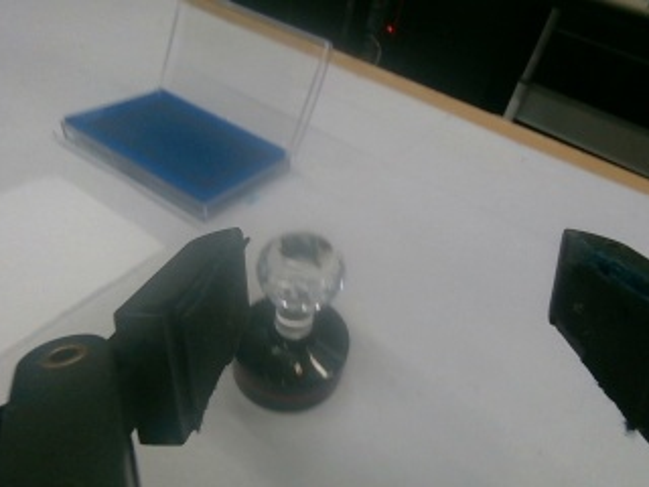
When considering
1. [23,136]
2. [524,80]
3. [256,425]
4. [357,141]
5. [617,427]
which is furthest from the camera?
[524,80]

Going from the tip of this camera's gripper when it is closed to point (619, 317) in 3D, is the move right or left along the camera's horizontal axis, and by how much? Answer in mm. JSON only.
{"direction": "right", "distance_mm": 33}

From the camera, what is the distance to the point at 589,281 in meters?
0.080

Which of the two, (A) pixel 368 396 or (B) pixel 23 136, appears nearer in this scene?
(A) pixel 368 396

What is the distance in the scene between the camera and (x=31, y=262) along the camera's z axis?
0.224 meters

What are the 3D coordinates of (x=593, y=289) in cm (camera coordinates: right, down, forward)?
(5.1, 0.9, 7.9)

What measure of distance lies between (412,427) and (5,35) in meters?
0.441

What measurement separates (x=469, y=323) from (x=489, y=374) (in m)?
0.031

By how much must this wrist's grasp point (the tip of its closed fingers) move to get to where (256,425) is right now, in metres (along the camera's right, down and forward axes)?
(-0.046, 0.067, 0.069)

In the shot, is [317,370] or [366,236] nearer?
[317,370]

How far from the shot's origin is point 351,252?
260 millimetres

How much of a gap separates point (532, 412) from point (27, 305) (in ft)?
0.772

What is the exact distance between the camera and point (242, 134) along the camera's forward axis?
0.323 metres

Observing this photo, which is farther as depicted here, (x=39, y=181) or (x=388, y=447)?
(x=39, y=181)

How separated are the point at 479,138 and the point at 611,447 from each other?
27.7cm

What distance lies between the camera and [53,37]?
0.401 meters

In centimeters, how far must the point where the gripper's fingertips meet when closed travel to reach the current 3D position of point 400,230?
17.5

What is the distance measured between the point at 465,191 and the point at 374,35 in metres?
1.860

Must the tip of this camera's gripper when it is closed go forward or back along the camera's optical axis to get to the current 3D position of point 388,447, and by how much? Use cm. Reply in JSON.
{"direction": "forward", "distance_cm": 6.9}

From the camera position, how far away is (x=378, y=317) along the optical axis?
228 millimetres

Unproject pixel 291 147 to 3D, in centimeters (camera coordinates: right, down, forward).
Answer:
(-2.4, -7.2, 33.3)

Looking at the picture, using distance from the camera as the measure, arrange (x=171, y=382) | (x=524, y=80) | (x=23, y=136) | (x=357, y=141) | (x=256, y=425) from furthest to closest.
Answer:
(x=524, y=80)
(x=357, y=141)
(x=23, y=136)
(x=256, y=425)
(x=171, y=382)

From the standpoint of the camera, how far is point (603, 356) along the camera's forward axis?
3.07 inches

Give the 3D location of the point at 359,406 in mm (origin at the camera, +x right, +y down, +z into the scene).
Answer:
(16, 71, 192)

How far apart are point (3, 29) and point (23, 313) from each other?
1.044 feet

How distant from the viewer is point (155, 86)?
1.208ft

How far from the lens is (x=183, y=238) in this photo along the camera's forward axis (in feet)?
0.818
